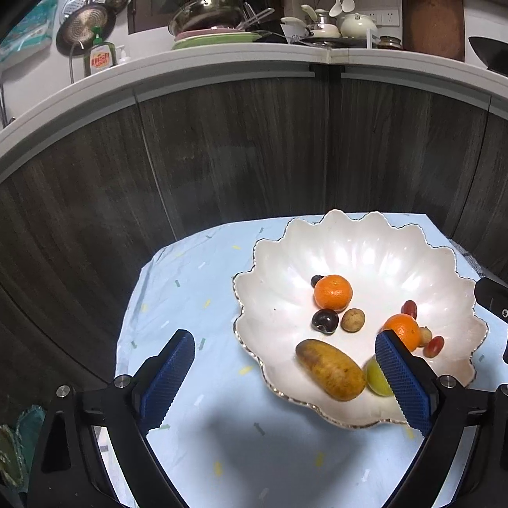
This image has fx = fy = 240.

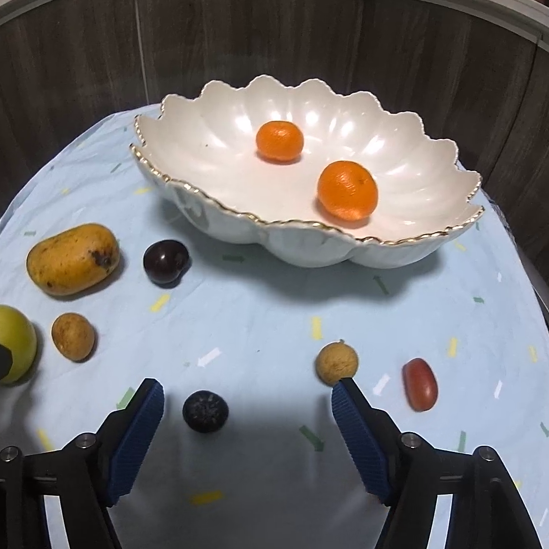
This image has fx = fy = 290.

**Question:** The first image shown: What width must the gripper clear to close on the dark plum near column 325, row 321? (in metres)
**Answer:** 0.029 m

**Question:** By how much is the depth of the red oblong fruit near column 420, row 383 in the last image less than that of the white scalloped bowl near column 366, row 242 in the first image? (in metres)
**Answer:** 0.199 m

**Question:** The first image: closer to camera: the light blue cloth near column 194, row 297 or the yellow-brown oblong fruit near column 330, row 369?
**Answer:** the yellow-brown oblong fruit

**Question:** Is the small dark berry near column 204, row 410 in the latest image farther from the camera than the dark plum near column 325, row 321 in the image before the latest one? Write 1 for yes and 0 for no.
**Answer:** 0

